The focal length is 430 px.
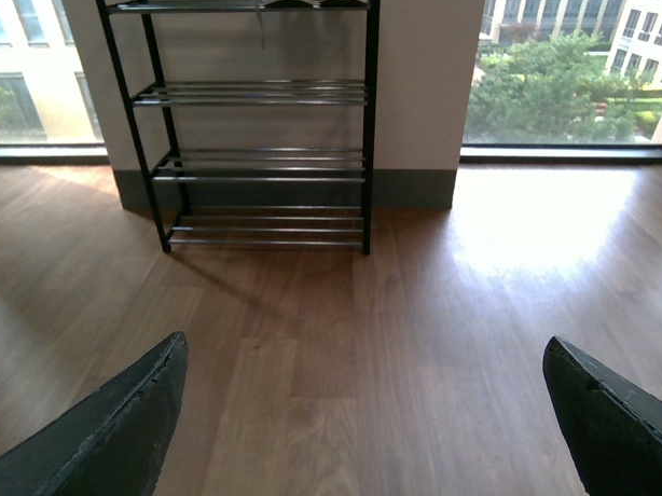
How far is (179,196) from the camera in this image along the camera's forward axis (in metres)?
1.232

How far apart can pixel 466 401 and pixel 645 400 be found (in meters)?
0.669

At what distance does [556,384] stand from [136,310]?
903mm

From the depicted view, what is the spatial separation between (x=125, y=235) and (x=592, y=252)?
118.5cm

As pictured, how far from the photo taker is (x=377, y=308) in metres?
0.875

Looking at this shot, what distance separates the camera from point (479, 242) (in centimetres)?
109.3

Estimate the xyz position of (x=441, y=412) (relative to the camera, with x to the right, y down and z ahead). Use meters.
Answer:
(0.173, 0.258, 0.668)

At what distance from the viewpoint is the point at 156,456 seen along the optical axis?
8.4cm

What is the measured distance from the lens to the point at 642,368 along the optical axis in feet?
2.394

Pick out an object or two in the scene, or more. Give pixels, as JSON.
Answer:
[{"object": "rack", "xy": [261, 92]}]

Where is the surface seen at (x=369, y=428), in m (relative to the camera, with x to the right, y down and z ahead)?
(0.058, 0.274, 0.647)

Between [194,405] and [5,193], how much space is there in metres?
1.130

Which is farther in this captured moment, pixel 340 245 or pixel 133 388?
pixel 340 245

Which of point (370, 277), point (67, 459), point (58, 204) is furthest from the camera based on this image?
point (58, 204)

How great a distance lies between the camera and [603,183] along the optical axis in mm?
1402

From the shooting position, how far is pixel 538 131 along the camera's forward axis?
1.512 metres

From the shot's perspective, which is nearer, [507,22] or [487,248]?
[487,248]

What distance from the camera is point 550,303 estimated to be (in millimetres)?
880
